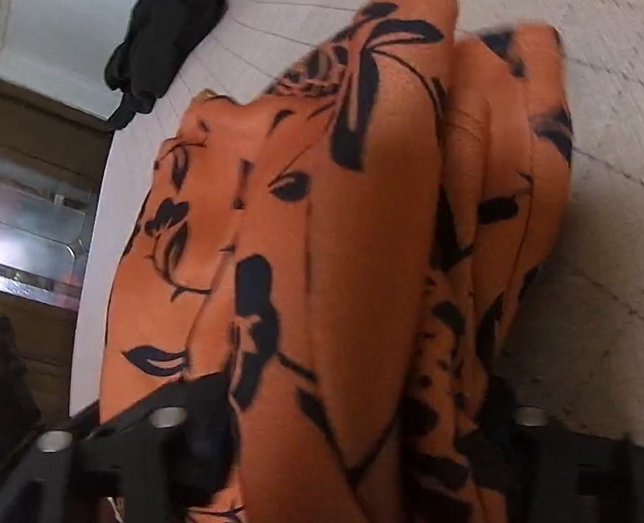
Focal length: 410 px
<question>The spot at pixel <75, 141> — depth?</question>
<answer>As far as I can tell, the spot at pixel <75, 141> is 97.7 cm from the camera.</answer>
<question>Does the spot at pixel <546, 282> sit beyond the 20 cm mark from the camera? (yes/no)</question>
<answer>no</answer>
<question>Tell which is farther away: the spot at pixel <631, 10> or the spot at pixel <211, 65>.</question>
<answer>Of the pair the spot at pixel <631, 10> and the spot at pixel <211, 65>, the one farther out is the spot at pixel <211, 65>.</answer>
